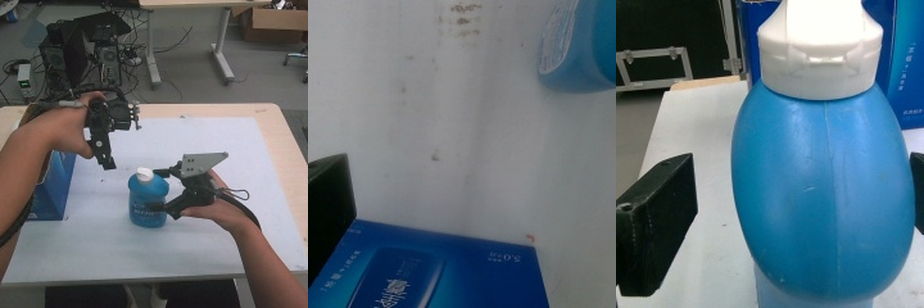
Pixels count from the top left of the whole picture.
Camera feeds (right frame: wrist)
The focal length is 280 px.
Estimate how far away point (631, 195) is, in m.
0.071
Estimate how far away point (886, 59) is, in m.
0.304
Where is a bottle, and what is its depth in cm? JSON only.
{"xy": [824, 193], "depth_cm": 6.2}
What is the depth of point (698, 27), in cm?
162.8
